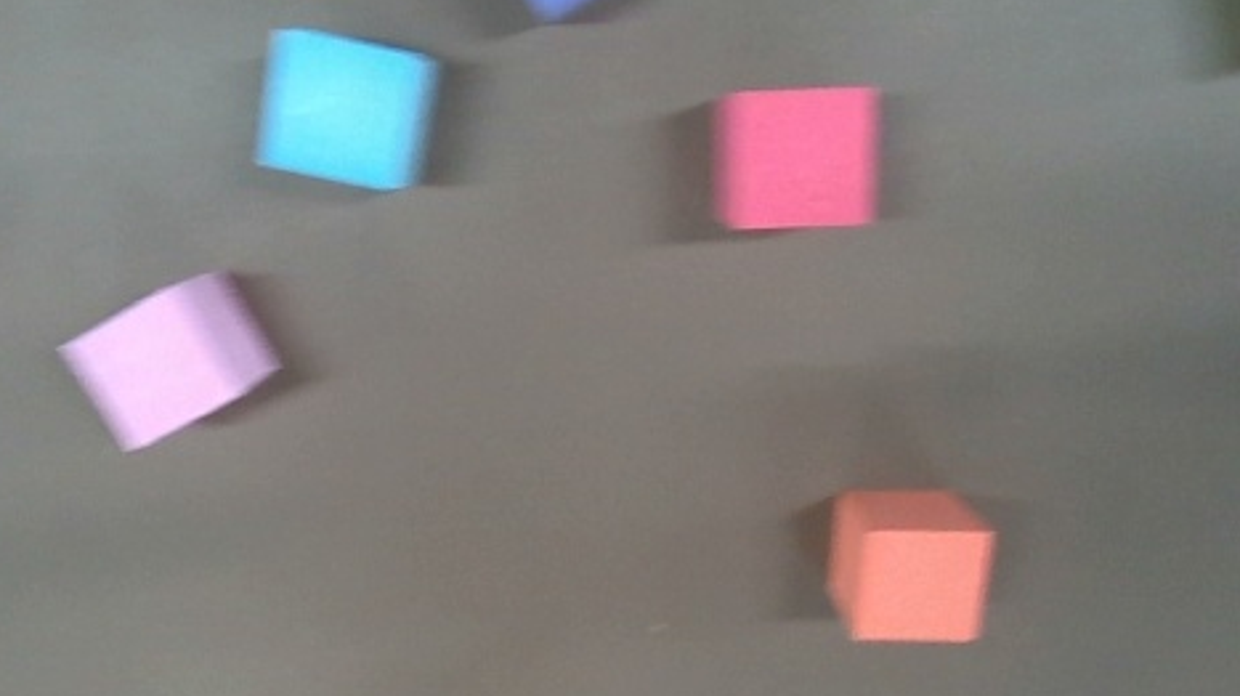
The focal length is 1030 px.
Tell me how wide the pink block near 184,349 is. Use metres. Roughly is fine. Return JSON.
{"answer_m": 0.06}
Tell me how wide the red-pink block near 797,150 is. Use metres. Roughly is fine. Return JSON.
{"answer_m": 0.07}
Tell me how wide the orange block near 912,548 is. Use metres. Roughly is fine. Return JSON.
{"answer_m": 0.08}
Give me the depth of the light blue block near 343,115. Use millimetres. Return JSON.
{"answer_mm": 457}
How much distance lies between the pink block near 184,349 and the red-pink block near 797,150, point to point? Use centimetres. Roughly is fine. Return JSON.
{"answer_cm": 30}
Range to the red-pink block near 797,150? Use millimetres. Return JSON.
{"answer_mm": 455}
